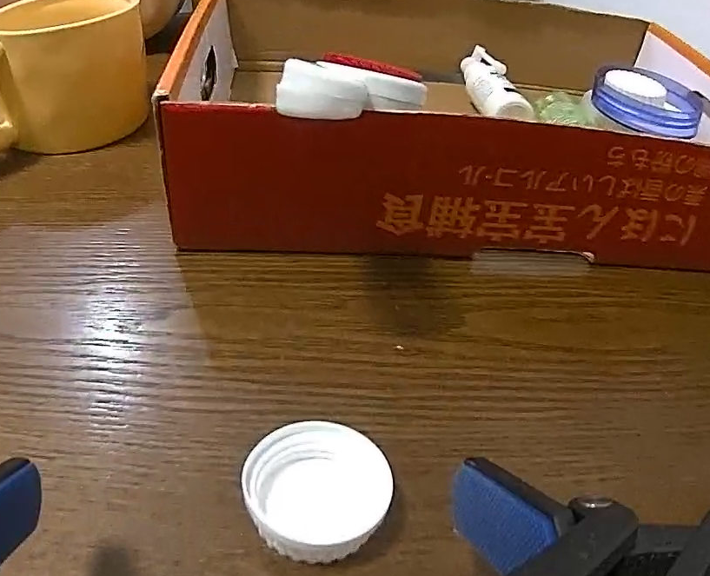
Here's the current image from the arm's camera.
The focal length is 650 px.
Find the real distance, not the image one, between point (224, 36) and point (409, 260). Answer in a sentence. The straight-line distance between point (224, 36) and point (409, 260) is 218 millimeters.
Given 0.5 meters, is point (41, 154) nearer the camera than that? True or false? True
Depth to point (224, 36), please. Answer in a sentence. Looking through the camera, point (224, 36) is about 398 millimeters away.
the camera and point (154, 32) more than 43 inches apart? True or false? False
